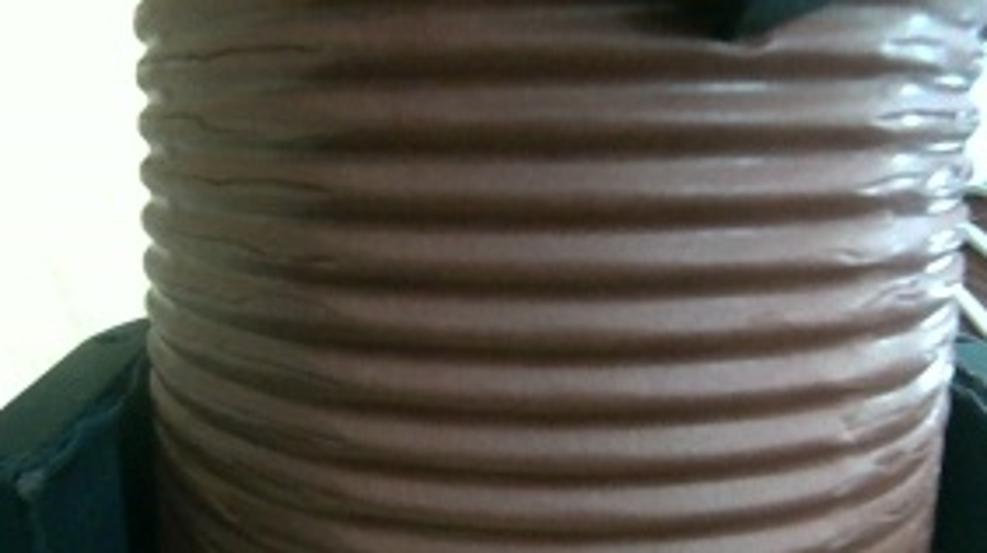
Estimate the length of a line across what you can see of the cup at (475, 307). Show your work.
Real size ≈ 6.5 cm
Opposite edges: (152, 307), (953, 307)
Size in the image = 953 − 152 = 801 px
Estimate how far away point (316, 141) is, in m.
0.050
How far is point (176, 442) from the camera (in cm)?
6.5
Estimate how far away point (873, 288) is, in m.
0.053
